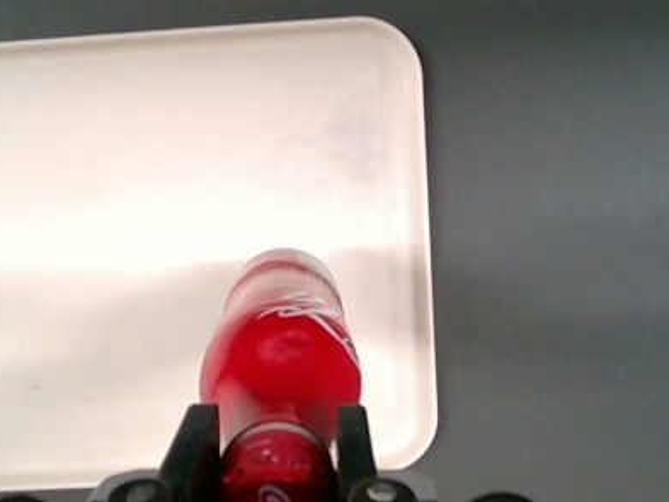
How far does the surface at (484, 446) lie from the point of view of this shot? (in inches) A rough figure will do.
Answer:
16 inches
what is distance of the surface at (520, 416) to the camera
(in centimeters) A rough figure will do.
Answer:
41 centimeters
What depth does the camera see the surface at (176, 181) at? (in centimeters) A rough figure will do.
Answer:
38 centimeters
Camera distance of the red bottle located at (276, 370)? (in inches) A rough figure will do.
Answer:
7 inches
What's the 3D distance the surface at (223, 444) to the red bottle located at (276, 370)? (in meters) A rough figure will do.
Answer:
0.03 meters
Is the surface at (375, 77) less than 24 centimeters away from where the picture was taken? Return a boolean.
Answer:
false
